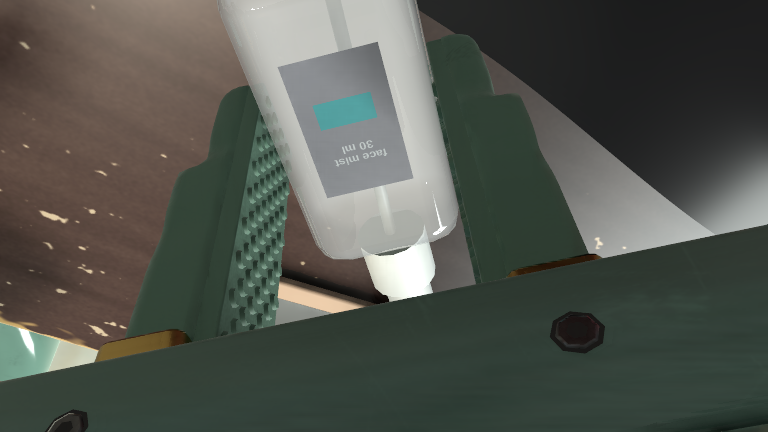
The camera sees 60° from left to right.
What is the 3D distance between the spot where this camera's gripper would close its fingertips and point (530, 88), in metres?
0.086

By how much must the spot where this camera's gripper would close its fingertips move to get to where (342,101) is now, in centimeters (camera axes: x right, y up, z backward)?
(-0.1, -0.4, 2.3)

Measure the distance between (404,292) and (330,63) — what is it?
0.067m

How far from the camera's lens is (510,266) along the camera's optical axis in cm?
8.5

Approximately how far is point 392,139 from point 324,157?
0.014 metres

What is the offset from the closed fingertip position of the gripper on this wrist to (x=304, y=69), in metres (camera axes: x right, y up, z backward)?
(-0.008, 0.001, 0.028)

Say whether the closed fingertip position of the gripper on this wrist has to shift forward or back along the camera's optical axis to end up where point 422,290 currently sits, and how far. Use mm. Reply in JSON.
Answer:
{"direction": "forward", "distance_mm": 22}

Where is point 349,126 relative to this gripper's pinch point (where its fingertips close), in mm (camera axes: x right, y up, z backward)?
(0, -9, 19)

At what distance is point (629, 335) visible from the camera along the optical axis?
5.8 cm

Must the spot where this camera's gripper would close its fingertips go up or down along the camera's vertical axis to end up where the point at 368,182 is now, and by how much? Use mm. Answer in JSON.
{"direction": "down", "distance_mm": 19}

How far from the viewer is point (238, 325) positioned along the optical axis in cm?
9.6

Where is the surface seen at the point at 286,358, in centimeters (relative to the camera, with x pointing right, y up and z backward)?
(-1.0, -1.4, -6.6)

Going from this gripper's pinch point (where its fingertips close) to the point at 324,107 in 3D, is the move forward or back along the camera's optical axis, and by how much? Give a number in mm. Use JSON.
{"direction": "back", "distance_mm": 23}

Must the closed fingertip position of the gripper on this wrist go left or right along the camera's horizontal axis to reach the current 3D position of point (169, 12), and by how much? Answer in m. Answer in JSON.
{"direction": "left", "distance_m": 0.056}

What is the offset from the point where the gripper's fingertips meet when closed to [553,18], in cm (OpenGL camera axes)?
(5.8, 3.4, -5.0)

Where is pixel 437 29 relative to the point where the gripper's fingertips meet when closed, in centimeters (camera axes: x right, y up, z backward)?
(2.3, 3.0, -5.0)

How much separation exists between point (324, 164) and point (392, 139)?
15 millimetres

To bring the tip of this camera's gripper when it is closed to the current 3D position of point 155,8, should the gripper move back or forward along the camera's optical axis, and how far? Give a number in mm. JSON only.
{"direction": "forward", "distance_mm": 40}

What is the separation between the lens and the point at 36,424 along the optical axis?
2.64 inches

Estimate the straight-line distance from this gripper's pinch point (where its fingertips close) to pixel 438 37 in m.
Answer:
0.063
